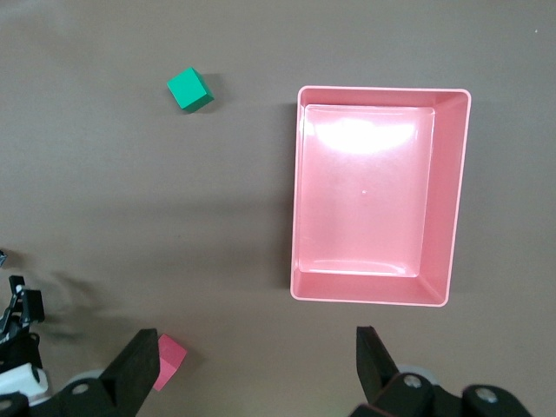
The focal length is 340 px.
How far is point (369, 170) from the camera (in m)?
0.587
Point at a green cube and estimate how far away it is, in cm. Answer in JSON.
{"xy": [189, 90], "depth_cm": 53.3}
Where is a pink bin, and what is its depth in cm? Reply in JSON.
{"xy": [380, 151], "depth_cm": 58.0}
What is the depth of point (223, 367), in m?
0.667
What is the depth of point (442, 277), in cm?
53.3
